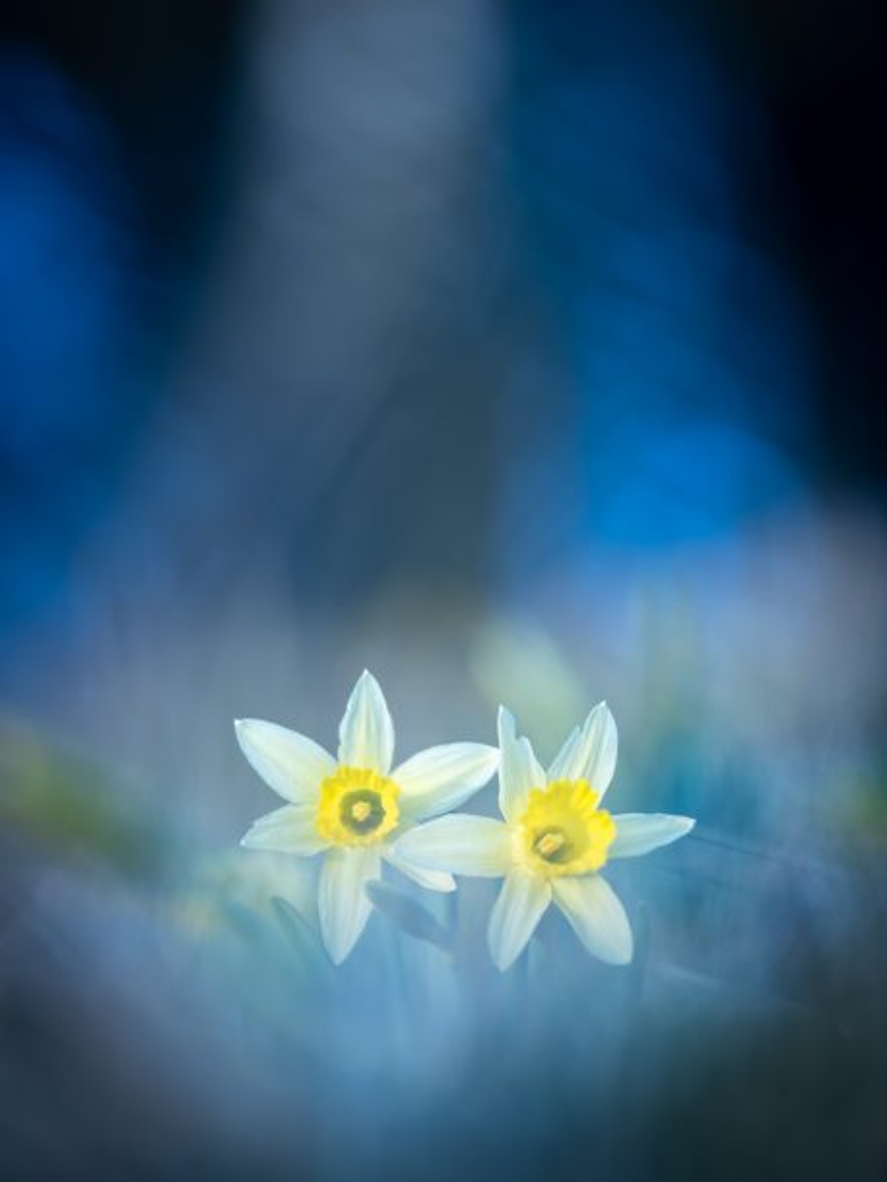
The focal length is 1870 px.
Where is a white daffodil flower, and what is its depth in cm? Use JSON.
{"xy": [550, 843], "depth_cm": 43.7}
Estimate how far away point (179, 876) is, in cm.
45.6
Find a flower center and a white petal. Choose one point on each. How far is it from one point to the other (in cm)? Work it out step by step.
Flower center: at (563, 829), depth ≈ 44.0 cm
White petal: at (346, 897), depth ≈ 44.0 cm
Offset across the image ≈ 5.4 cm
Depth offset = 44.0 - 44.0 = 0.0 cm
Distance = sqrt(offset across the image^2 + depth offset^2) = sqrt(5.4^2 + 0.0^2) = 5.4 cm
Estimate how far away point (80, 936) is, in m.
0.447
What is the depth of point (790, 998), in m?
0.397
